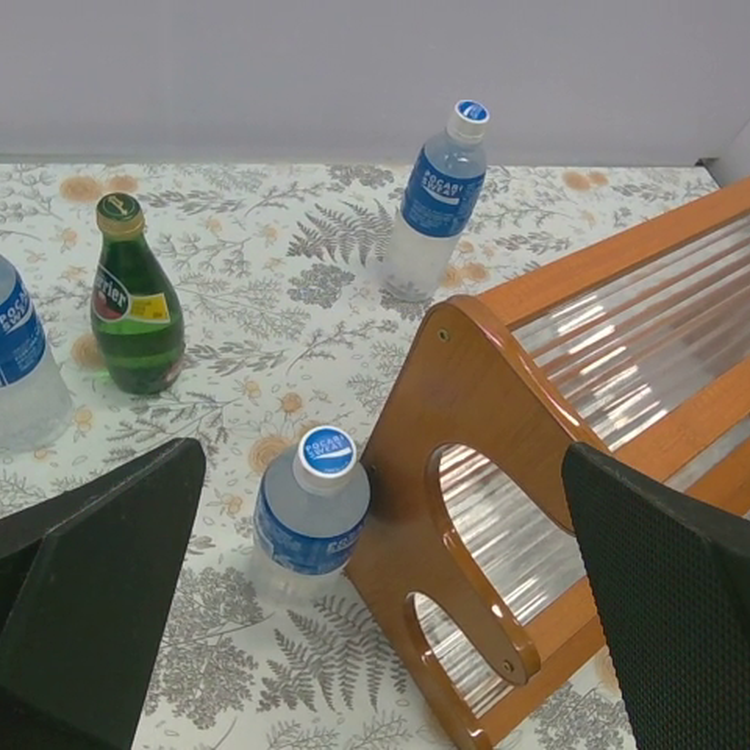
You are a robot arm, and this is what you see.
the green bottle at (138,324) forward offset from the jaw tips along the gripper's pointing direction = 0.23 m.
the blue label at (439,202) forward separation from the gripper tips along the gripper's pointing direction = 0.38 m.
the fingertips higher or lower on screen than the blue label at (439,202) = Lower.
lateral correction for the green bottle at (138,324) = Left.
